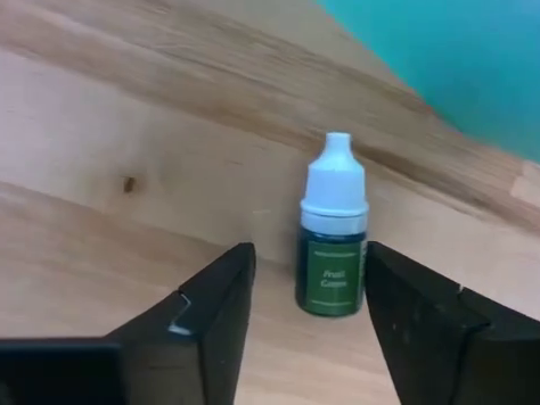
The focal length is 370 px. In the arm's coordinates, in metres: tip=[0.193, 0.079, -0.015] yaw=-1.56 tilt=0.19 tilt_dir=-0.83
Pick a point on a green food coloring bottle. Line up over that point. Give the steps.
Green food coloring bottle: at (332, 248)
Going straight down, the gripper lands at: (314, 261)
Gap right in the image ≈ 0.000 m
Gap up in the image ≈ 0.010 m
Image right, in the arm's axes = (cos(yaw), sin(yaw)) = (cos(-1.56), sin(-1.56)) = (0.011, -1.000)
Image up, in the arm's axes = (-sin(yaw), cos(yaw)) = (1.000, 0.011)
Move = gap right × image right + gap up × image up = 0.000 × (0.011, -1.000) + 0.010 × (1.000, 0.011) = (0.010, 0.000) m
Goal = tip + move = (0.193, 0.079) + (0.010, 0.000) = (0.203, 0.079) m
Length of the move = √(0.010² + 0.000²) = 0.010 m
Already lined up (within 0.02 m)? 0.010 < 0.02, so yes
